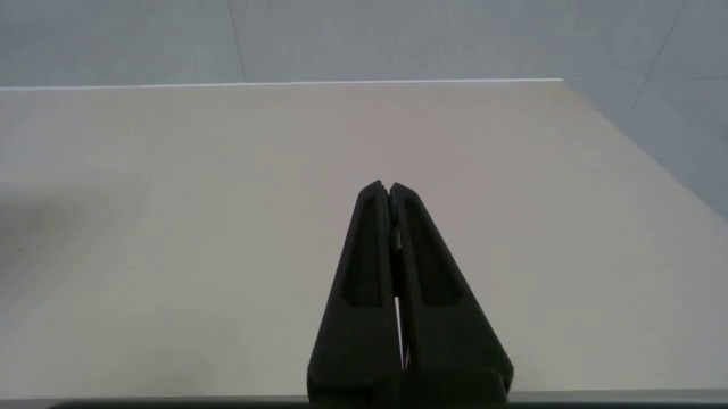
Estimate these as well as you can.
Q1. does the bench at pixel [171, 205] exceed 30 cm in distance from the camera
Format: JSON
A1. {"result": true}

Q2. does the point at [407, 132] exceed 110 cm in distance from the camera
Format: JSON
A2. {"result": false}

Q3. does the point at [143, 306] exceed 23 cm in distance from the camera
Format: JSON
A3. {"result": true}

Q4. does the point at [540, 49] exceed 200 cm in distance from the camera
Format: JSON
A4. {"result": false}

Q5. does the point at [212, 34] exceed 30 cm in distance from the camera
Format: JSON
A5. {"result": true}

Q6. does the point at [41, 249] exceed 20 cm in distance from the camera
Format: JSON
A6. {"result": true}

